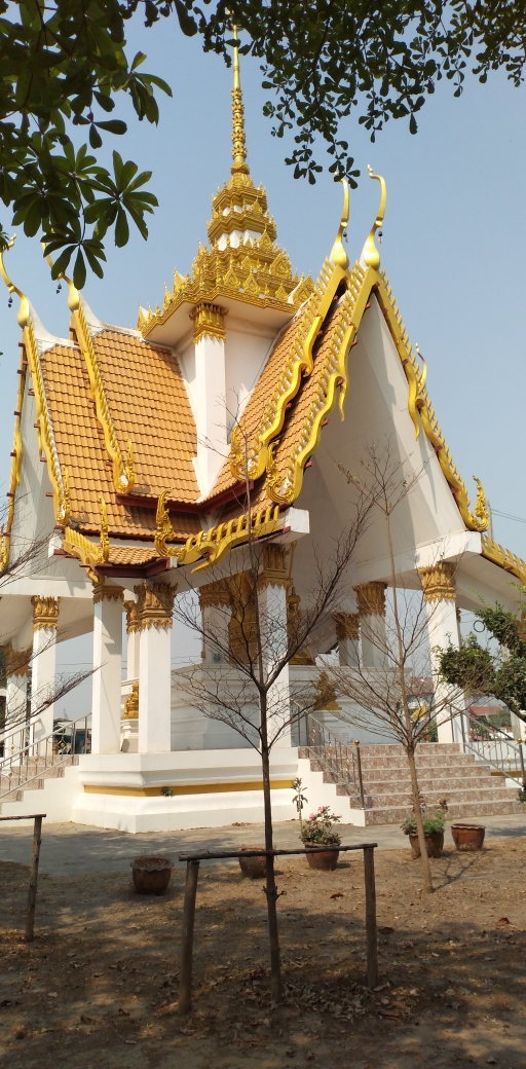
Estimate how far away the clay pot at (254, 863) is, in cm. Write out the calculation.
Edges: (253, 846), (253, 879)
Actual size: about 30.6 cm
Apparent size = 879 - 846 = 33 px
Focal length: about 850 px
Distance from the camera = focal length * actual size / apparent size = 850 * 30.6 / 33 = 788.2 cm
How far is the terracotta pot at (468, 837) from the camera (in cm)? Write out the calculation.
Edges: (451, 833), (485, 833)
Actual size: about 35.0 cm
Apparent size = 485 - 451 = 34 px
Distance from the camera = focal length * actual size / apparent size = 850 * 35.0 / 34 = 875.0 cm
